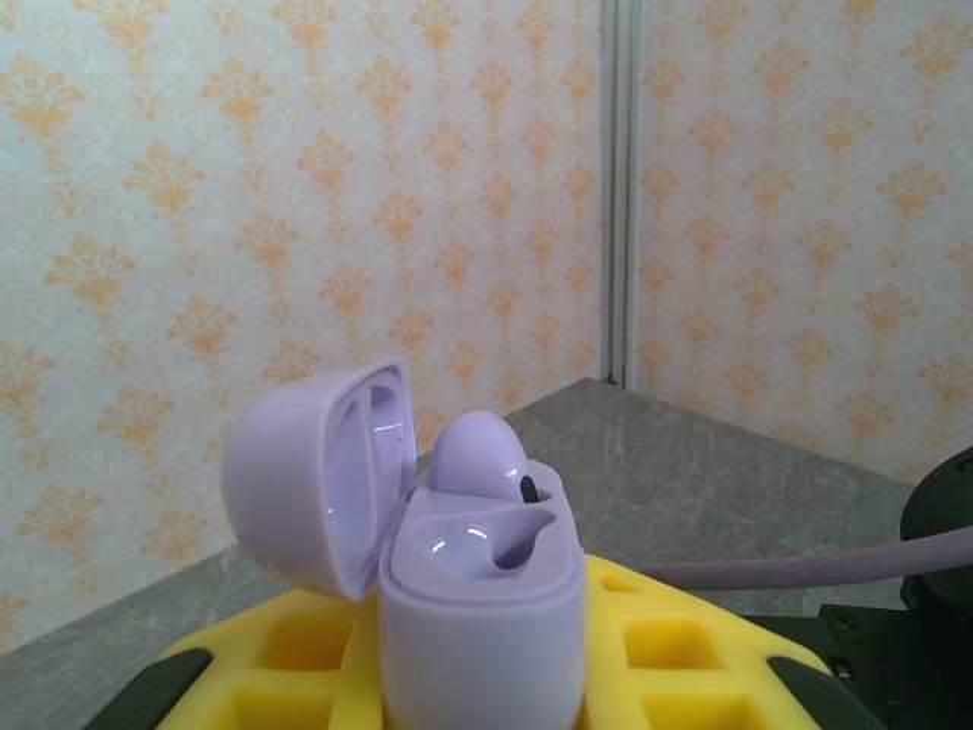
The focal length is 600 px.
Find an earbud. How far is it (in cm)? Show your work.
Pixel: (478, 460)
Edges: (434, 448), (526, 460)
Size in pixels = √((526 - 434)² + (460 - 448)²) = 93 px
Real size ≈ 1.2 cm
Depth = focal length × real size / size in pixels = 600 × 1.2 / 93 = 7.7 cm
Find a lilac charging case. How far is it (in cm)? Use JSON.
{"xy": [478, 662], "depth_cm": 5.1}
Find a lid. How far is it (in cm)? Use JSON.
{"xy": [320, 457], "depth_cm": 5.6}
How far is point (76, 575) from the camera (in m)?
0.50
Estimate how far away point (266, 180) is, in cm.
52.9
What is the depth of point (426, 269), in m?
0.67
